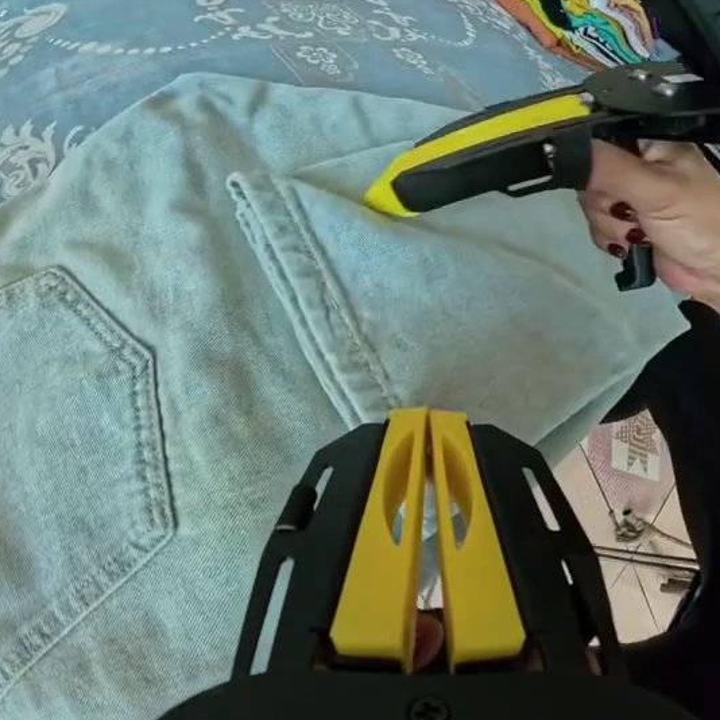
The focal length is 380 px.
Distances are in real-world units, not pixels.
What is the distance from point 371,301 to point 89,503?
0.634 feet

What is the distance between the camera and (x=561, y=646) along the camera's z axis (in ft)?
0.15

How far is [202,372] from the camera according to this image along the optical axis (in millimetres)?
198

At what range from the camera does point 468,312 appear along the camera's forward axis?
0.830 feet

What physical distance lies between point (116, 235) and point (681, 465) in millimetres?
678

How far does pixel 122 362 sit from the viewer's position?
18.9 cm

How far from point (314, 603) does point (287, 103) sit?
346 mm

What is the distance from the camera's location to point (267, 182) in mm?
232

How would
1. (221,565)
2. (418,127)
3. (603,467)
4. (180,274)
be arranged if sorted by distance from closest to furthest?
(221,565)
(180,274)
(418,127)
(603,467)

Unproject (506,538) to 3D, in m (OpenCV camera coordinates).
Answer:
(0.031, 0.037, 0.070)

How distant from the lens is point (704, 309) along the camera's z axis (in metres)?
0.42

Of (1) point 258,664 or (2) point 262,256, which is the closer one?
(1) point 258,664

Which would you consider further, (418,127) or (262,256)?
(418,127)

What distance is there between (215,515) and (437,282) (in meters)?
0.20

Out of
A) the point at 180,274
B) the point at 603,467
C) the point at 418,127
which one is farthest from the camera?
the point at 603,467

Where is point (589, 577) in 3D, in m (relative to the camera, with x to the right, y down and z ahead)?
(0.046, 0.043, 0.059)

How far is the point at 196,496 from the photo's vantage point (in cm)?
17.4

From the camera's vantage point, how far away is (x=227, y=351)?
206 mm

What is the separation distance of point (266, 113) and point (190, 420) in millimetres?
242

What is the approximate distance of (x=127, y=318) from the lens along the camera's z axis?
0.20m

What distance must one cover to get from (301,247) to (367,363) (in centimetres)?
8.0

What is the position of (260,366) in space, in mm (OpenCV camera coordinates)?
(-54, 2, 208)

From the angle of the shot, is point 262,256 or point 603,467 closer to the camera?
point 262,256
